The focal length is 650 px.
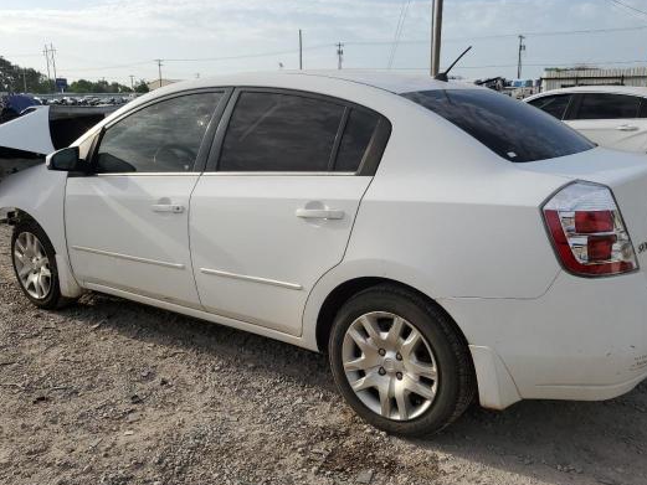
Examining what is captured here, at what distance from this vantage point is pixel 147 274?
379 centimetres

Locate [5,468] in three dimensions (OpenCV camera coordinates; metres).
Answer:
(-1.35, 0.96, 2.79)

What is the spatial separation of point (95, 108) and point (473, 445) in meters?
4.88

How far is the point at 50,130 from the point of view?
5.30m

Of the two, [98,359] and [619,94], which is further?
[619,94]

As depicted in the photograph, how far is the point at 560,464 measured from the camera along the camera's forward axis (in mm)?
2726

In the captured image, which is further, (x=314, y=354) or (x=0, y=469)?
(x=314, y=354)

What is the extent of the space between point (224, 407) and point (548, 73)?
32.3 meters

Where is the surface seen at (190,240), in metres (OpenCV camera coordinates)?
(-0.71, -0.01, 3.48)

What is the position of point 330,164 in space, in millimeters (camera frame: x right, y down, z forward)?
(35, -363, 3021)

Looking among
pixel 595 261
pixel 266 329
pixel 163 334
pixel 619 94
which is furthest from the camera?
pixel 619 94

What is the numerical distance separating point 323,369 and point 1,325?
232 centimetres

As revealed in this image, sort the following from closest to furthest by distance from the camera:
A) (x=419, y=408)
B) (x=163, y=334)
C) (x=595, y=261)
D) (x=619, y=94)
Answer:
(x=595, y=261) < (x=419, y=408) < (x=163, y=334) < (x=619, y=94)

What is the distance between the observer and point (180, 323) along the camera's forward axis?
14.5ft

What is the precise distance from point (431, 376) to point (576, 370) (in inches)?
23.0

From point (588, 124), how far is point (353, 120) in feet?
20.9

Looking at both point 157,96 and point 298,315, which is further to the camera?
point 157,96

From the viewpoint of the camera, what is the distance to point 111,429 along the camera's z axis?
122 inches

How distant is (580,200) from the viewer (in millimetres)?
2417

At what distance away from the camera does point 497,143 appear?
281 centimetres

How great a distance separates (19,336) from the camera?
4.27 metres

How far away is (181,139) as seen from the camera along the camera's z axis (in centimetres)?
368

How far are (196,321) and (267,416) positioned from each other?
55.4 inches
